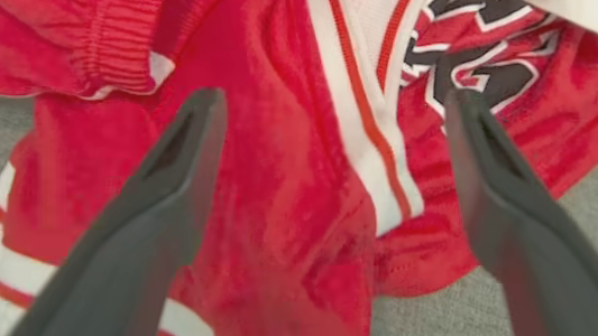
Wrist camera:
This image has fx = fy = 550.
Question: Depth of the point at [449, 212] from the viewer? Reply in plain English.
Answer: 18.0 cm or so.

Question: distance camera the point at [558, 35]
Reply in plain English.
Answer: Roughly 18.6 cm.

Question: In this picture, how far from the camera is the point at [129, 236]? Reply in plain English.
Answer: Estimated at 7.4 cm.

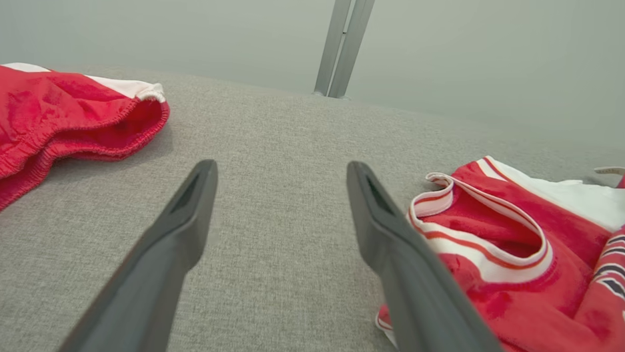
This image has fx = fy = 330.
Question: Depth of the jersey @ [545, 278] from the viewer? Reply in plain English.
Answer: 20.7 cm or so.

Question: distance camera the point at [185, 233]
Reply in plain English.
Answer: Roughly 7.8 cm.

Question: In this picture, how far from the camera is the point at [377, 8]? Reply in plain English.
Answer: Estimated at 66.0 cm.

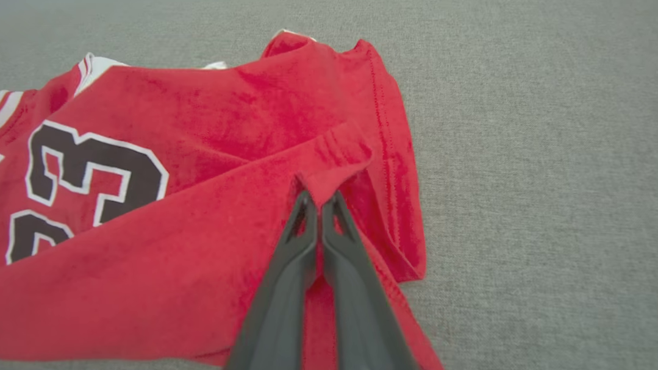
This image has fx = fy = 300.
Question: Depth of the point at [34, 333] from the viewer? Reply in plain English.
Answer: 12.0 cm or so.

Question: distance camera the jersey @ [192, 199]
Reply in plain English.
Answer: Roughly 13.5 cm.

Question: In this picture, how far from the camera is the point at [563, 228]? Reply in plain English.
Answer: Estimated at 15.6 cm.

